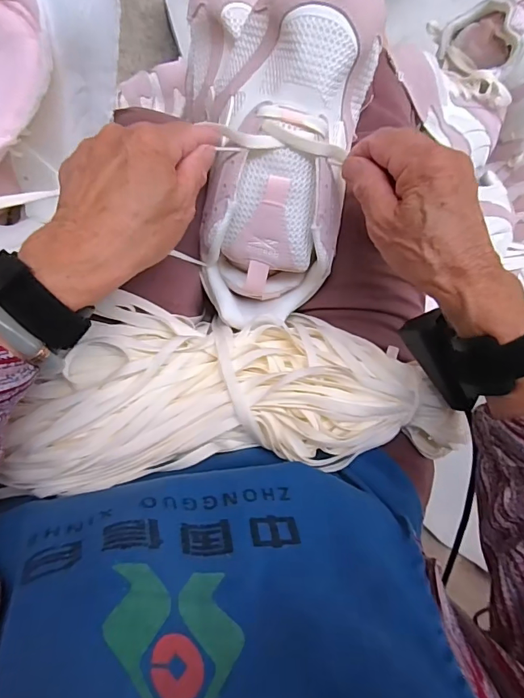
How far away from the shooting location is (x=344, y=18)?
272mm

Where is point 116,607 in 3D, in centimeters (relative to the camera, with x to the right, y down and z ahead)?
(-6.3, 11.1, 19.0)

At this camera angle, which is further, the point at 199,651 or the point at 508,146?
the point at 508,146

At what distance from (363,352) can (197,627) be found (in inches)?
8.66

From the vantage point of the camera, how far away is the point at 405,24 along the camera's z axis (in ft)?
2.207

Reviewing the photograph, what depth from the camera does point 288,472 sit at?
291 millimetres

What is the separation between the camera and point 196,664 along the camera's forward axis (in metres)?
0.194

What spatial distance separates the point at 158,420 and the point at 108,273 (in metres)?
0.120

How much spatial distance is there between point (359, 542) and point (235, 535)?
75 millimetres

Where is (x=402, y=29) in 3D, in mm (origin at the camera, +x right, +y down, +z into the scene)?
(212, -486, 676)

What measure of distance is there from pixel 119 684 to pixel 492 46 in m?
0.732

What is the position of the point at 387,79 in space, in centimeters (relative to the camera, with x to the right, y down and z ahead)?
(12.8, -27.9, 45.9)

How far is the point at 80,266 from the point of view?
220 mm

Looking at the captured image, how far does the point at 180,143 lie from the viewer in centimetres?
26.0

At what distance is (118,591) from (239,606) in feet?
0.203

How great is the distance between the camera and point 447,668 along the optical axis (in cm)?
20.9

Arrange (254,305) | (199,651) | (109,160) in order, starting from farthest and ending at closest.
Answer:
1. (254,305)
2. (109,160)
3. (199,651)

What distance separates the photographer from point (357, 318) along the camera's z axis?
38.3cm

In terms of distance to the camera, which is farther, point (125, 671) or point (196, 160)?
point (196, 160)

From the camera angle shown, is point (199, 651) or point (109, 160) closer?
point (199, 651)

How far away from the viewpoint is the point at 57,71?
275 millimetres

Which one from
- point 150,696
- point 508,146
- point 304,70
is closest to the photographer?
point 150,696

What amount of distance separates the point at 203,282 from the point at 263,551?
0.703 feet
